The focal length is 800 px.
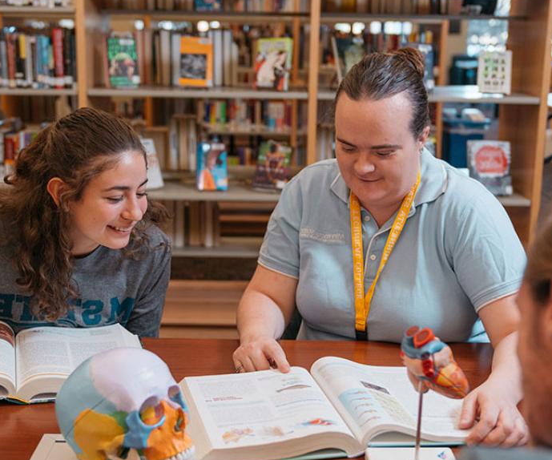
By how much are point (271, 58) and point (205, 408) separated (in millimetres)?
2546

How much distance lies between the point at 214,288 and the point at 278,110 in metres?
1.15

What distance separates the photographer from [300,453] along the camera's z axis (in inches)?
47.2

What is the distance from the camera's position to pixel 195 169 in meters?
3.92

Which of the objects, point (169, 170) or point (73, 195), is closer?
point (73, 195)

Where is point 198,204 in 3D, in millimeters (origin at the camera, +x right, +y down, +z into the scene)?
(-380, -123, 3913)

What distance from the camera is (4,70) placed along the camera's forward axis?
359 centimetres

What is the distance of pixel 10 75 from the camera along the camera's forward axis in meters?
3.59

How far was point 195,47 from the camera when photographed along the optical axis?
364 cm

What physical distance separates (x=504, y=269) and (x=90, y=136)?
0.91m

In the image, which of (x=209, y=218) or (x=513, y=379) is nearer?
(x=513, y=379)

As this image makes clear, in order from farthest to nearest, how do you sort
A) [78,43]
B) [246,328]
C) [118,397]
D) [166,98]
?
[166,98]
[78,43]
[246,328]
[118,397]

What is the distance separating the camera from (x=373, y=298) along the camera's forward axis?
5.74 ft

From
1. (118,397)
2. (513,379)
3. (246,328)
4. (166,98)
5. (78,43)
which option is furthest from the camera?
(166,98)

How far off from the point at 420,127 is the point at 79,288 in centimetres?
82

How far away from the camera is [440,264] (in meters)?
1.74

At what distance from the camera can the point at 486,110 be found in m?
10.8

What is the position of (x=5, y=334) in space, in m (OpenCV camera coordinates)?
(-0.53, 0.20, 1.55)

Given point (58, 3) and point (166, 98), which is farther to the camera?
point (166, 98)

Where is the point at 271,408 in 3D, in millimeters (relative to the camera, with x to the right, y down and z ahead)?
(-6, 286, 1286)

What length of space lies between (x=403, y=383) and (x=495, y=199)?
559 millimetres

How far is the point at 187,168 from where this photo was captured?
13.1 ft

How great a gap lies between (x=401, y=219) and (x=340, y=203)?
0.16 m
